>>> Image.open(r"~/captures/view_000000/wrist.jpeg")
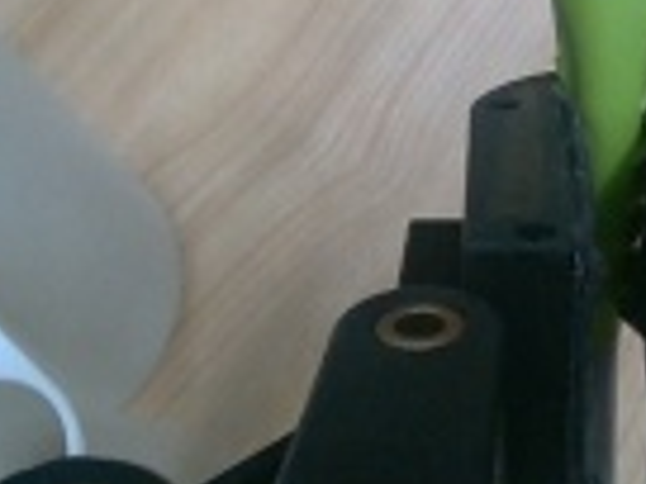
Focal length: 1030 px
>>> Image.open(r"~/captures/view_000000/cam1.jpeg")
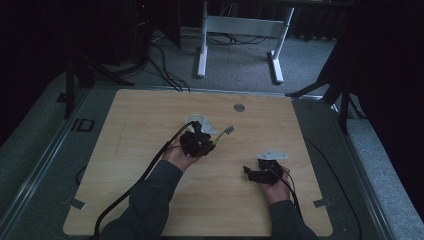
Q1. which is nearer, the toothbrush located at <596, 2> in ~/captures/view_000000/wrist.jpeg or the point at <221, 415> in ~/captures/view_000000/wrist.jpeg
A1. The toothbrush located at <596, 2> in ~/captures/view_000000/wrist.jpeg is closer.

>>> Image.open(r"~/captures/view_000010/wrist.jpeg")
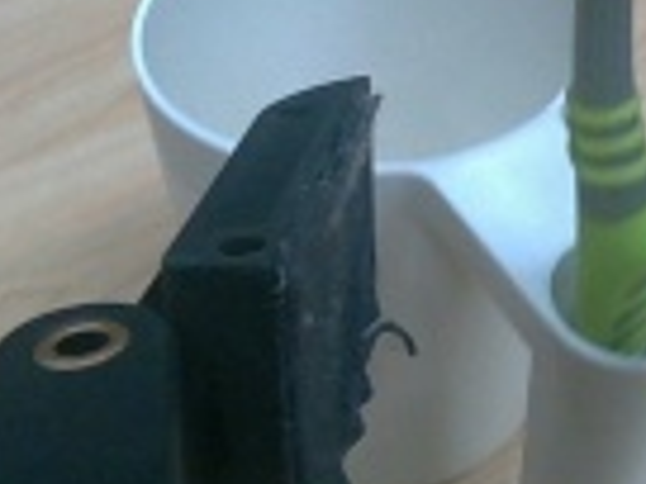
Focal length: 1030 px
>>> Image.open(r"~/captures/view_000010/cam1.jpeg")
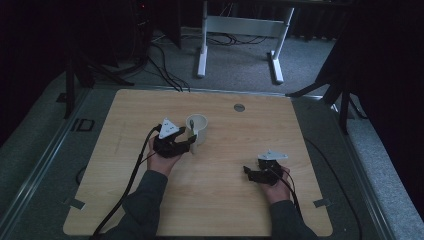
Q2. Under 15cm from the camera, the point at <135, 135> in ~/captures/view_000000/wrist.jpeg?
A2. no

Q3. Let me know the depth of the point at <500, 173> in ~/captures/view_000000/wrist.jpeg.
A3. Depth: 8.8cm.

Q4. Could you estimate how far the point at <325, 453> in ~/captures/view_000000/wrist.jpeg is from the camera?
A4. 6.3cm from the camera.

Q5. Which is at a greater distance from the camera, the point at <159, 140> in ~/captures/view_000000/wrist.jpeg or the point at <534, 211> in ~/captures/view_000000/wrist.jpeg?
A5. It's the point at <159, 140> in ~/captures/view_000000/wrist.jpeg.

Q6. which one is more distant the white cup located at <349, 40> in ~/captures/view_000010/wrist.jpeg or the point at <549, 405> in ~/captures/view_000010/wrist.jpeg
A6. I think the white cup located at <349, 40> in ~/captures/view_000010/wrist.jpeg.

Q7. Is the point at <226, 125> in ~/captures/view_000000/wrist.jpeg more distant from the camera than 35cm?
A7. no

